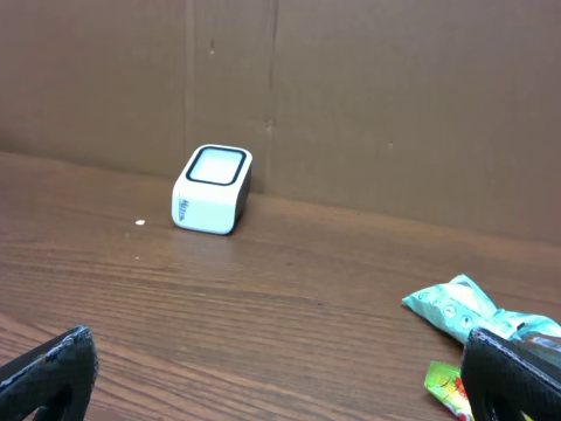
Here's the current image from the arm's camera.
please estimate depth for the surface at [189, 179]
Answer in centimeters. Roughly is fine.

around 52 cm

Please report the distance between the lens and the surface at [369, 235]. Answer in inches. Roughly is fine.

around 22 in

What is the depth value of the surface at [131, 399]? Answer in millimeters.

around 282 mm

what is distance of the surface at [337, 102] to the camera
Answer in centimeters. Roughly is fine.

around 59 cm

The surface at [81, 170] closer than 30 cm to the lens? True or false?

false

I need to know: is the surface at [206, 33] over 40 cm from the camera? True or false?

true

